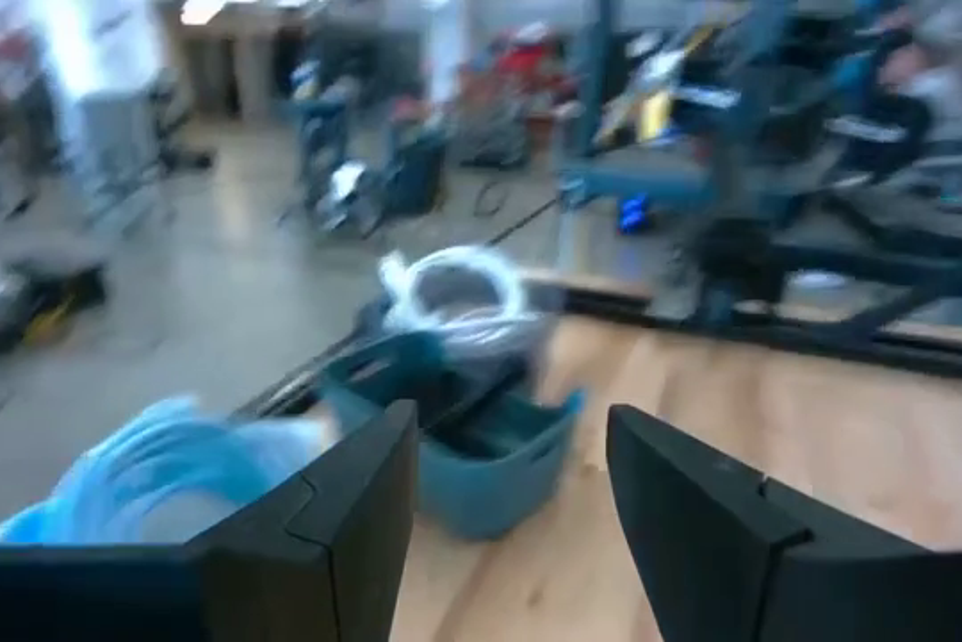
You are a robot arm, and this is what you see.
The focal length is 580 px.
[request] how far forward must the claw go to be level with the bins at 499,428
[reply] 12.1 inches or so.
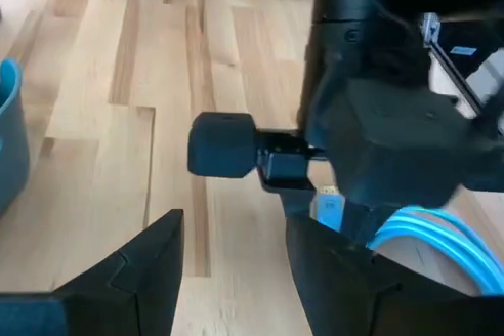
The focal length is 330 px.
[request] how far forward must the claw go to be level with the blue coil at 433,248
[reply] 5.4 inches or so.
